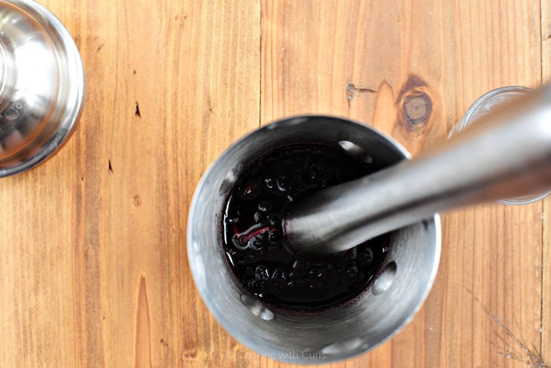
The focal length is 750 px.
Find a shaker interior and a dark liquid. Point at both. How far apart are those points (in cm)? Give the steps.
Shaker interior: at (328, 323), depth: about 28.1 cm
Dark liquid: at (268, 237), depth: about 29.9 cm
Offset across the image: about 3.8 cm
Depth offset = 29.9 - 28.1 = 1.8 cm
Distance = sqrt(offset across the image^2 + depth offset^2) = sqrt(3.8^2 + 1.8^2) = 4.2 cm
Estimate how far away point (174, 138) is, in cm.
32.6
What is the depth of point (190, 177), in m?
0.326
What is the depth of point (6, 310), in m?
0.328
